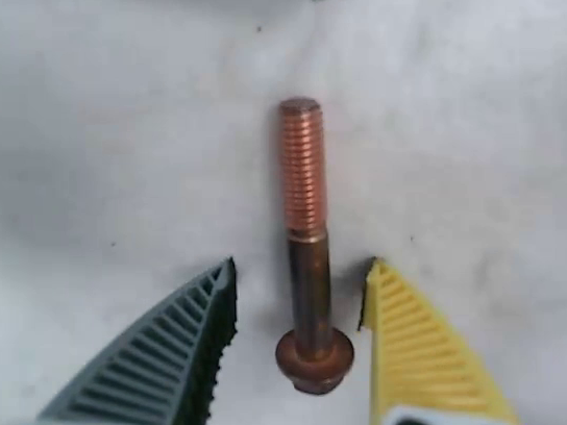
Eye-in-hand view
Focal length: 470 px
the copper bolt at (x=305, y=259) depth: 110 mm.
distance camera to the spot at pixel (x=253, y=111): 102 mm.
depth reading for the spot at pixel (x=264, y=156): 107 mm.
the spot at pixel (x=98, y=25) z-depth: 93 mm.
